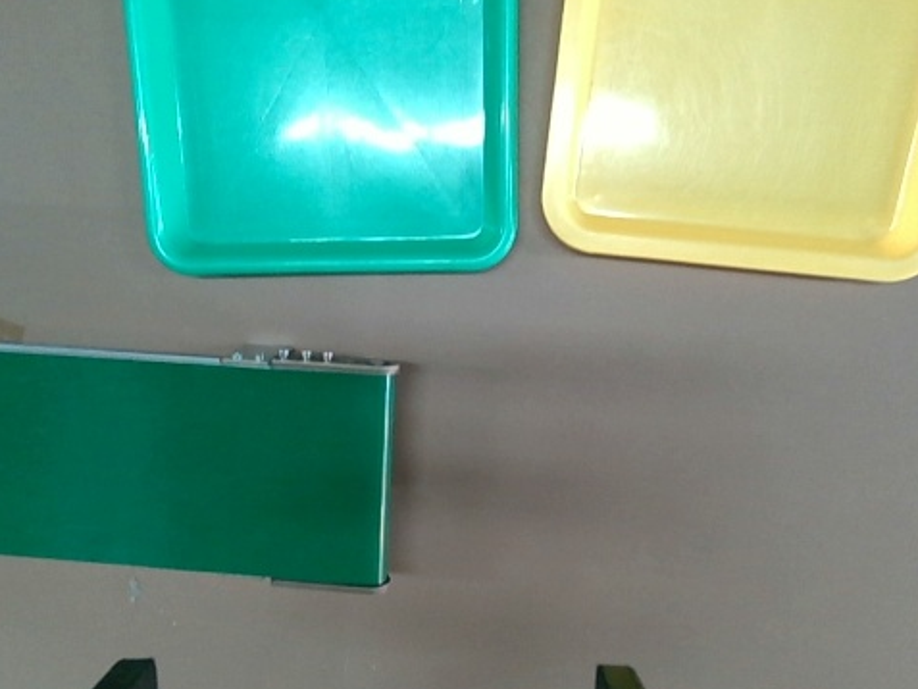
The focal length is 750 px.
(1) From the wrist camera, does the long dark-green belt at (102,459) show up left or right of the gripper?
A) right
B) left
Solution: B
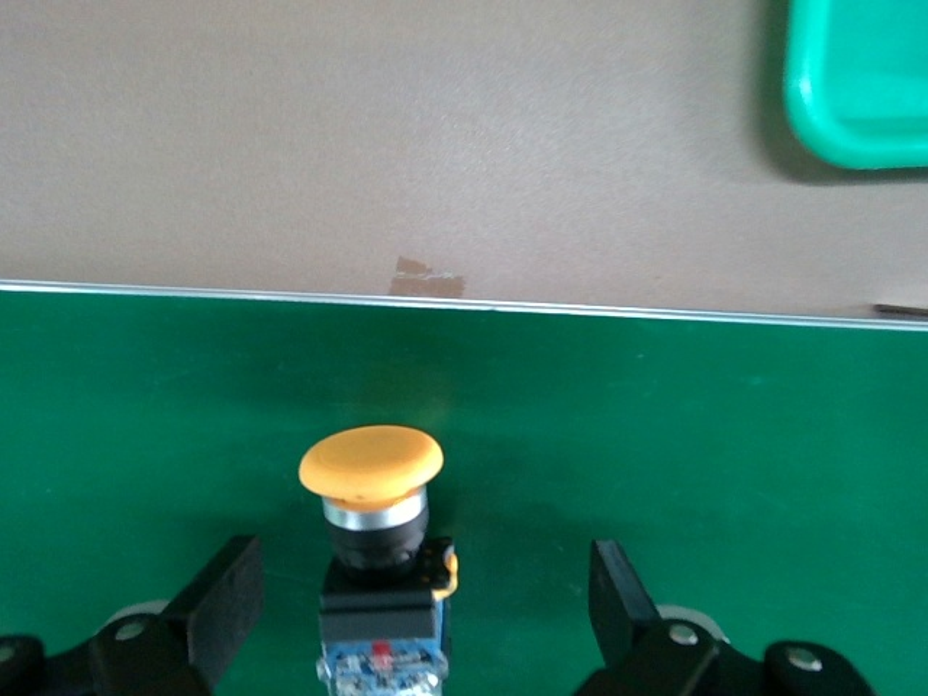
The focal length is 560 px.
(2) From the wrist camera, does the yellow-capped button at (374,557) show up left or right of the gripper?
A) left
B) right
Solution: A
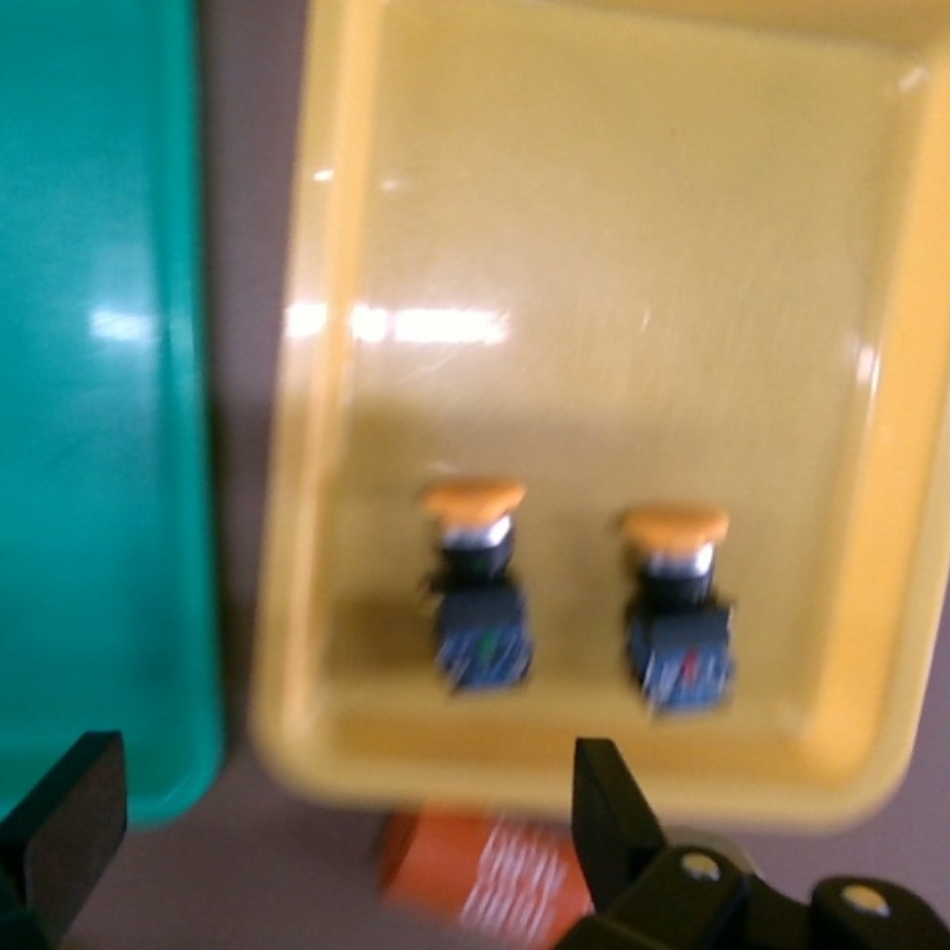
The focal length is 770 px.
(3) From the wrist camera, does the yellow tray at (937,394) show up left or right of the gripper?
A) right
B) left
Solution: A
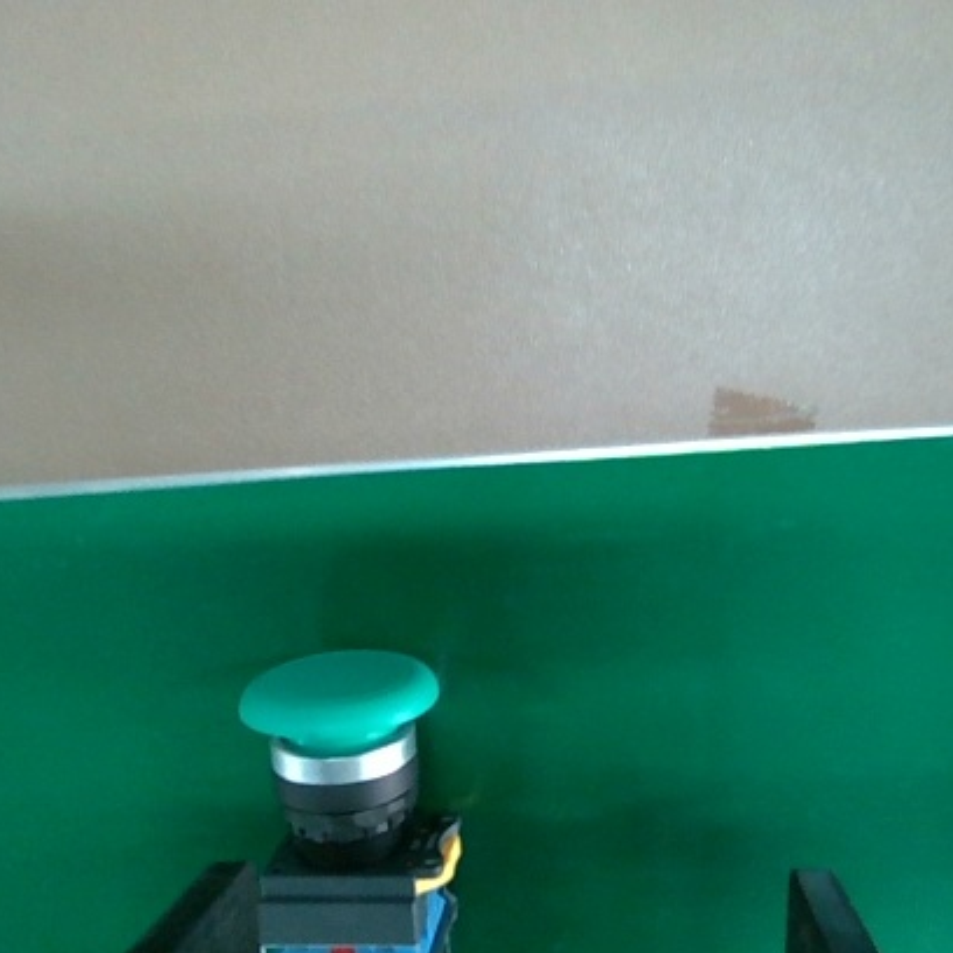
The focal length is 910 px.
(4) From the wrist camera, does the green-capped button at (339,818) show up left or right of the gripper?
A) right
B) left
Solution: B
